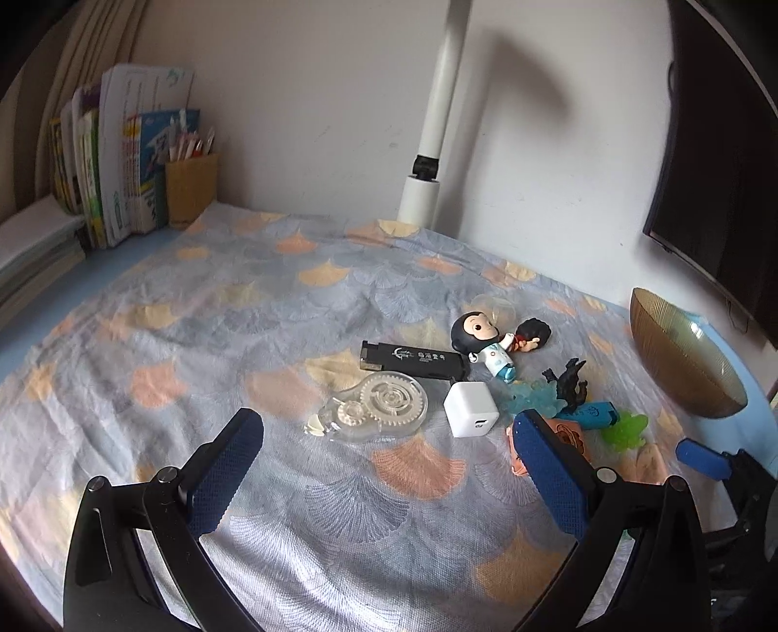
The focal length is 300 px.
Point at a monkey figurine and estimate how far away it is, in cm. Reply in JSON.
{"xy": [482, 341], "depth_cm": 23.3}
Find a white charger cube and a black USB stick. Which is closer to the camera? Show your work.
White charger cube: pixel (470, 410), depth ≈ 17.3 cm
Black USB stick: pixel (414, 360), depth ≈ 22.2 cm
Depths: 17.3 < 22.2
Closer: white charger cube
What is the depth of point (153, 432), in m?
0.135
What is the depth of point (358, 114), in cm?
36.7
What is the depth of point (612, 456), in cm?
17.4
